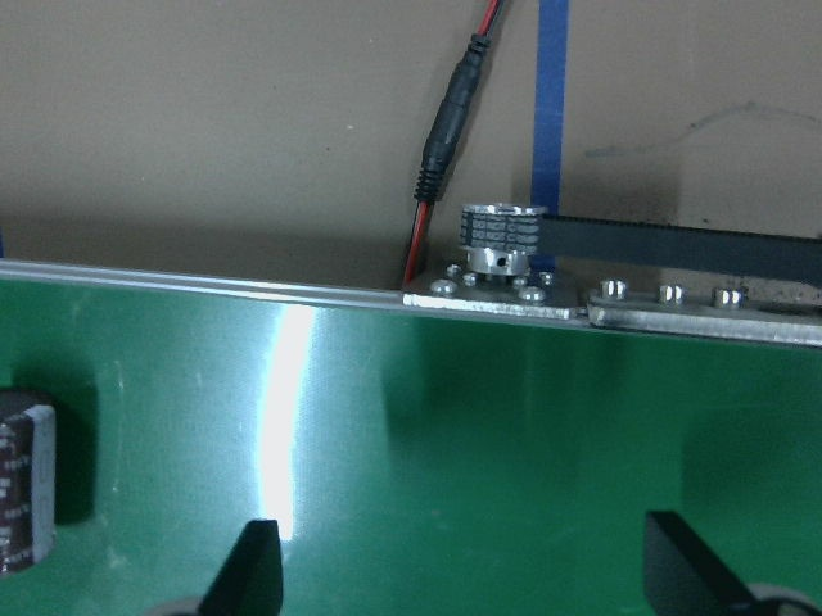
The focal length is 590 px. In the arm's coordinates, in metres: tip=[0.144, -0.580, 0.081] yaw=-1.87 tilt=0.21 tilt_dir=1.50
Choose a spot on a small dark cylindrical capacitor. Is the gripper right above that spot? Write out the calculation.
Small dark cylindrical capacitor: pixel (27, 411)
Going straight down, the gripper lands at: (464, 506)
Offset right in the image: about -0.129 m
Offset up in the image: about 0.027 m
Image right, in the arm's axes = (cos(yaw), sin(yaw)) = (cos(-1.87), sin(-1.87)) = (-0.295, -0.956)
Image up, in the arm's axes = (-sin(yaw), cos(yaw)) = (0.956, -0.295)
Move = offset right * image right + offset up * image up = -0.129 * (-0.295, -0.956) + 0.027 * (0.956, -0.295) = (0.064, 0.115) m
Target = tip + move = (0.144, -0.580) + (0.064, 0.115) = (0.208, -0.465) m
Length of the move = sqrt(0.064^2 + 0.115^2) = 0.132 m
Lined up (within 0.02 m)? 0.132 >= 0.02, so no
